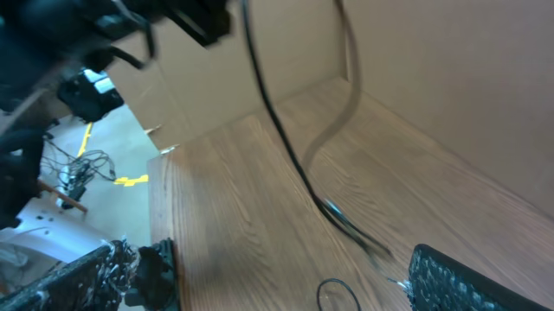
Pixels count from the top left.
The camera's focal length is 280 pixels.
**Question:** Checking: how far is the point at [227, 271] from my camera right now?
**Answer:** 629mm

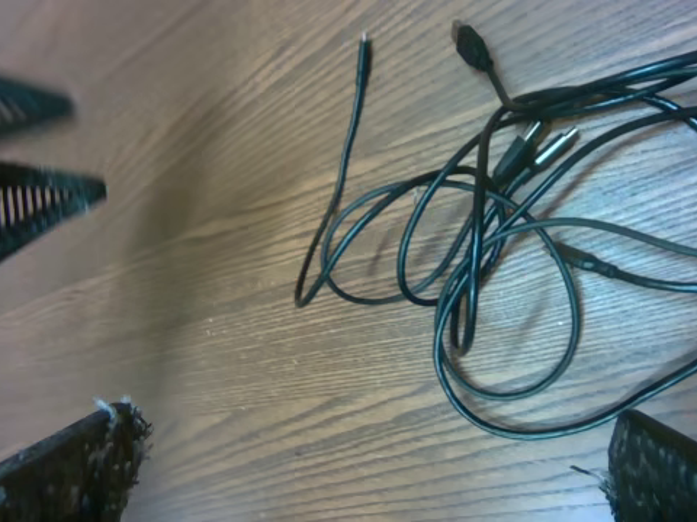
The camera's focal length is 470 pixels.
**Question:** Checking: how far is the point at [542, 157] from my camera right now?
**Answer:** 263mm

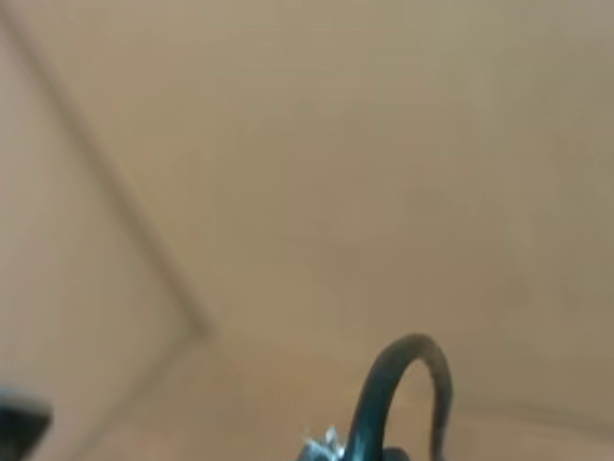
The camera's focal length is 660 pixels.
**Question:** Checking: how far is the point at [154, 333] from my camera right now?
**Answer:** 1158mm

